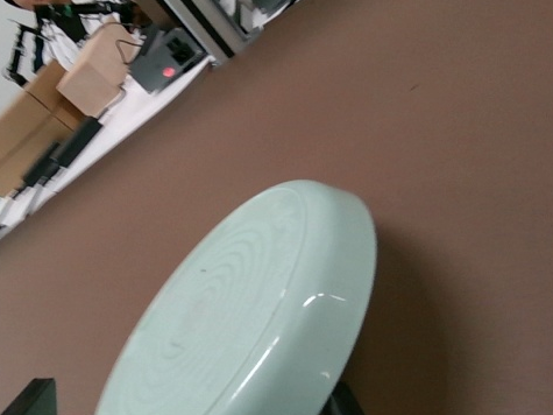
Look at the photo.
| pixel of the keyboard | not in view |
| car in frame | no |
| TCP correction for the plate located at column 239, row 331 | right 18 mm / up 20 mm |
